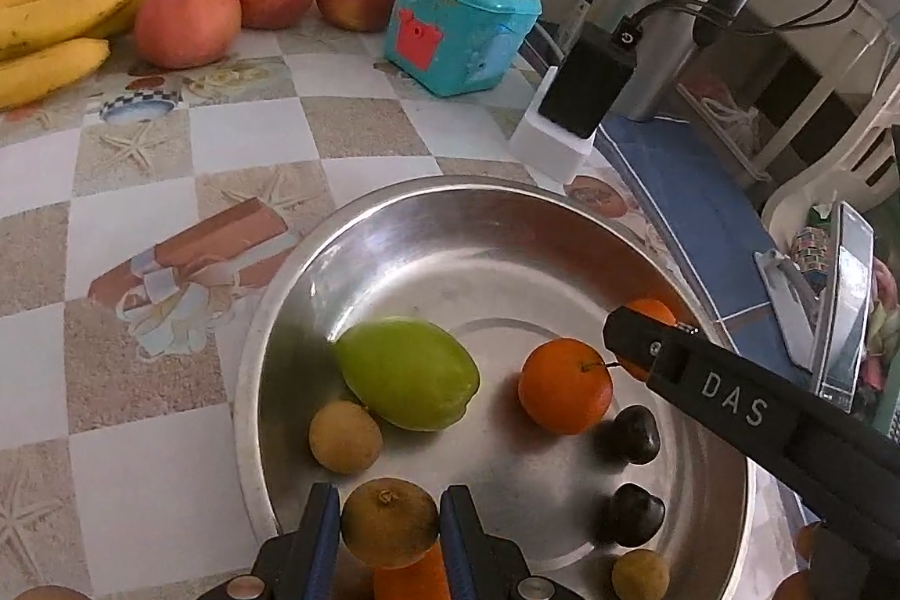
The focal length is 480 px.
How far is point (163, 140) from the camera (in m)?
0.222
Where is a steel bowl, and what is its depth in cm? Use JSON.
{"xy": [508, 267], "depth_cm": 23.1}
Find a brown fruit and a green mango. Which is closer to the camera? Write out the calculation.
Brown fruit: pixel (390, 524), depth ≈ 12.3 cm
Green mango: pixel (408, 368), depth ≈ 16.3 cm
Comparison: 12.3 < 16.3
Closer: brown fruit
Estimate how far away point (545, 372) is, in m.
0.181
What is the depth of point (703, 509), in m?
0.190
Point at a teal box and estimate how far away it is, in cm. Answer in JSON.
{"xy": [460, 23], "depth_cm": 23.6}
